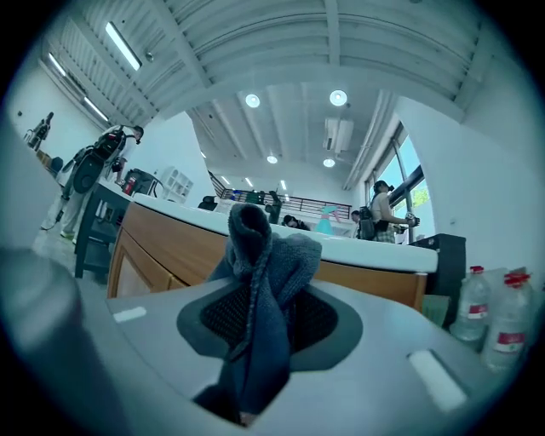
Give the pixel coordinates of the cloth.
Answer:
(260, 281)
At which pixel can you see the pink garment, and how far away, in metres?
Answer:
I can't see the pink garment here.
